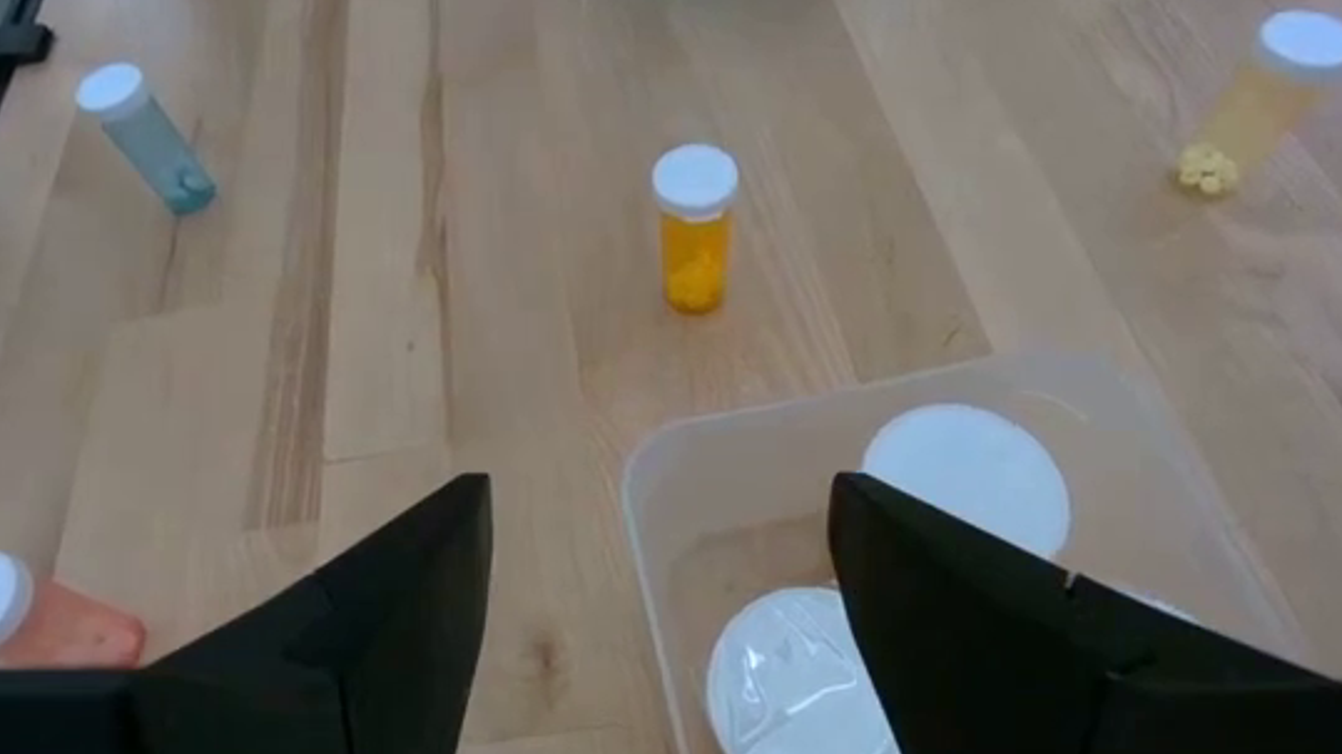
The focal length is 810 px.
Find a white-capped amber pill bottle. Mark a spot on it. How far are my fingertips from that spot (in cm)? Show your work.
Where the fingertips would meet: pixel (660, 502), depth: about 10.9 cm
White-capped amber pill bottle: pixel (1310, 46), depth: about 24.3 cm
Forward = object depth - fingertip depth = 24.3 - 10.9 = 13.4 cm
Right of the fingertips: about 21.1 cm
Down from the fingertips: about -11.6 cm
Straight-line distance = sqrt(forward^2 + right^2 + down^2) = sqrt(13.4^2 + 21.1^2 + (-11.6)^2) = 27.6 cm
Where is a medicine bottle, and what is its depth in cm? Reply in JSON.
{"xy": [6, 618], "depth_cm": 20.0}
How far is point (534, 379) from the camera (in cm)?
28.6
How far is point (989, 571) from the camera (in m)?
0.074
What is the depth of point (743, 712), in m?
0.171
